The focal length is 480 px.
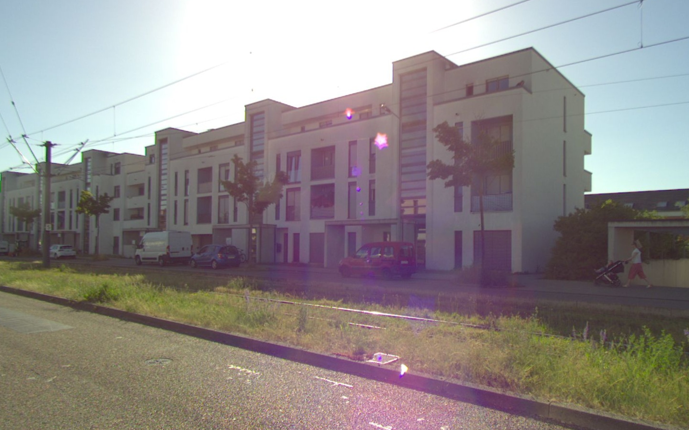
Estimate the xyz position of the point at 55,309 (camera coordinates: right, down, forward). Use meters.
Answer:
(-6.32, 2.02, 10.62)

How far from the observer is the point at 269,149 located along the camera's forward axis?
39371 mm

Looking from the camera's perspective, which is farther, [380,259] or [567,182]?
[567,182]

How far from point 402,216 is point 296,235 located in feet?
32.5

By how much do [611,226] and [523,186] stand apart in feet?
15.6

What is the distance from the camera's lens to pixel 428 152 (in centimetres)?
2912

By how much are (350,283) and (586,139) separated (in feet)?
80.7

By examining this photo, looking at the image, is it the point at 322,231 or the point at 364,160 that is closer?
the point at 364,160

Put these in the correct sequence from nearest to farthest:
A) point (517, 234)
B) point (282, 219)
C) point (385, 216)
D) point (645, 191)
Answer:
point (517, 234), point (385, 216), point (282, 219), point (645, 191)

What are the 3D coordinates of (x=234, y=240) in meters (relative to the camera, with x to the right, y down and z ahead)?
(-9.55, 2.20, 41.92)

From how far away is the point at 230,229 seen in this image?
36989 mm

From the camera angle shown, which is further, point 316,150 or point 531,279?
point 316,150

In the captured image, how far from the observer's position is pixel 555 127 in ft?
97.5

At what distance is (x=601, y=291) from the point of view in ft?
55.2

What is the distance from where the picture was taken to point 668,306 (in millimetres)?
12001

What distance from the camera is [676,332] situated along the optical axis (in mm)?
7819

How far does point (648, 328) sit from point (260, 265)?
93.9 feet

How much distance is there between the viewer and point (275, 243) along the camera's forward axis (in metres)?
35.9

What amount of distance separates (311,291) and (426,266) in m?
14.7

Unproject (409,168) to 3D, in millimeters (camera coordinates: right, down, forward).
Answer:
(4319, -2981, 31838)

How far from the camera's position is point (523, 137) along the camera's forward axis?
25599 millimetres

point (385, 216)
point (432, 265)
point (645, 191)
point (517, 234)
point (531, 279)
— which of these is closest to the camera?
point (531, 279)

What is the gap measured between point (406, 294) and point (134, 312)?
815 centimetres
